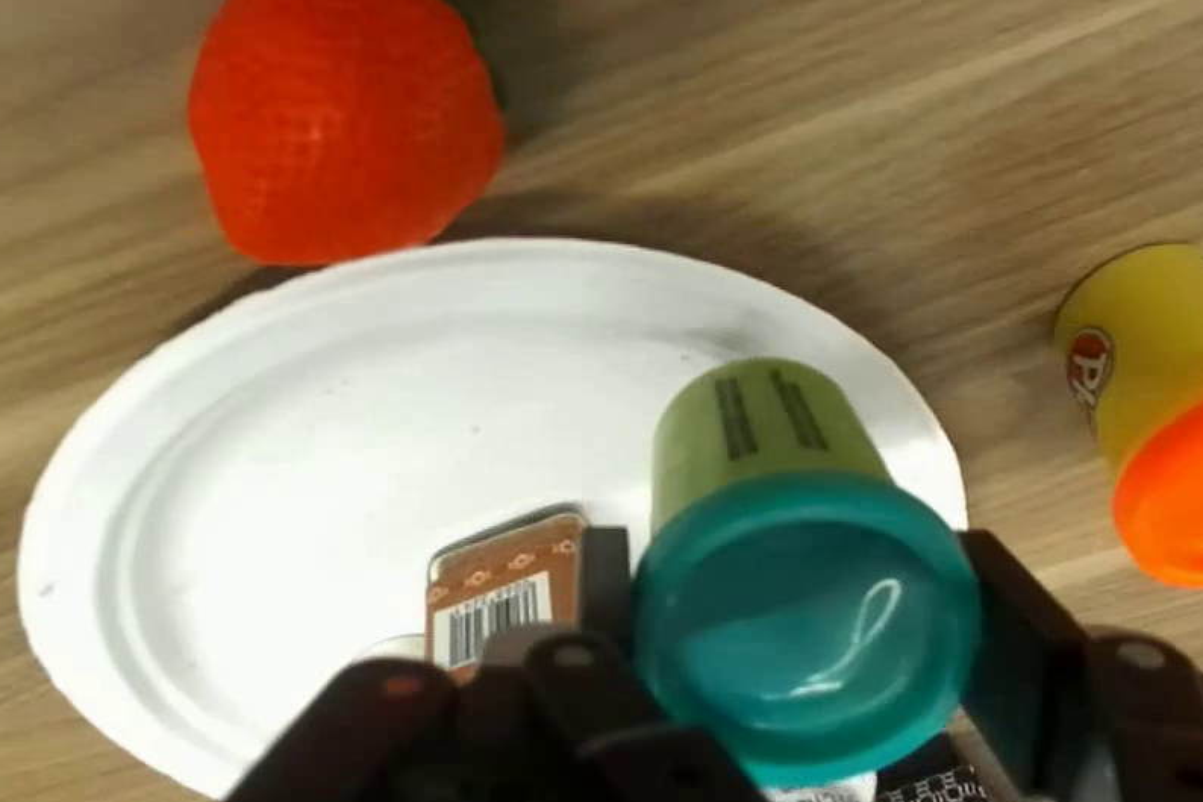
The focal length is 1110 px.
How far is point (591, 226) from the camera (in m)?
0.215
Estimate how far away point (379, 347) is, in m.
0.224
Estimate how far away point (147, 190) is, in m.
0.202
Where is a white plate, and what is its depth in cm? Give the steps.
Location: (417, 396)
Edge pixels: (23, 623), (842, 324)
Apparent size = √((842 − 23)² + (623 − 324)²) = 872 px
Actual size ≈ 18.8 cm
Depth = focal length × actual size ÷ apparent size = 1110 × 18.8 ÷ 872 = 23.9 cm
